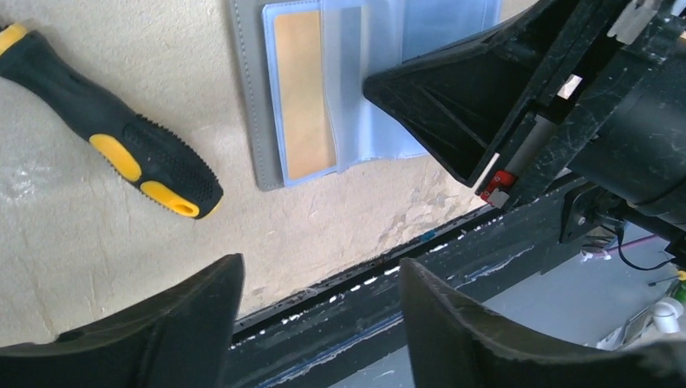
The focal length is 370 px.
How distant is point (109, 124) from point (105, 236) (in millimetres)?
73

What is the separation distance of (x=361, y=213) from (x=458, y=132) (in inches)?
4.22

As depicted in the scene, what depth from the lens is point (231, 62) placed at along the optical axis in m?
0.178

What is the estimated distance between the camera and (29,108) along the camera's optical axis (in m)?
0.151

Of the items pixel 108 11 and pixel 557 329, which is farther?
pixel 557 329

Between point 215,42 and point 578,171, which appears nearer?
point 578,171

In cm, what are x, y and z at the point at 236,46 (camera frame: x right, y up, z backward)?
(-5.0, 7.0, -17.6)

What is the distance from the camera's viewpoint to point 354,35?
0.654ft

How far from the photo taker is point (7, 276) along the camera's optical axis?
178 mm

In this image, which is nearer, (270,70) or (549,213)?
(270,70)

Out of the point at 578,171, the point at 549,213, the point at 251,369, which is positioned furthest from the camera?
the point at 549,213

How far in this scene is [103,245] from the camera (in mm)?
193

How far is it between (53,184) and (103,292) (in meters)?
0.071

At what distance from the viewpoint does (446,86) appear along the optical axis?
173mm

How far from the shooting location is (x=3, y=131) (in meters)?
0.151

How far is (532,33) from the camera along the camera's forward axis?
134mm

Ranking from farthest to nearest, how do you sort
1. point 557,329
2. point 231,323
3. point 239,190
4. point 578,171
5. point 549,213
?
point 557,329 → point 549,213 → point 239,190 → point 578,171 → point 231,323

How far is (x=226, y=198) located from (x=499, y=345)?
177 millimetres

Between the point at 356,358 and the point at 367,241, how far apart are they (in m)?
0.133

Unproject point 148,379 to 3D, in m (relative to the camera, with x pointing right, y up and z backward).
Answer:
(-0.038, -0.037, -0.072)

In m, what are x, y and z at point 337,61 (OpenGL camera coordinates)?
(-0.003, 0.072, -0.202)

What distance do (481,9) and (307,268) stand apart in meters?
0.199

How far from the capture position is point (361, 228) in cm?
27.4
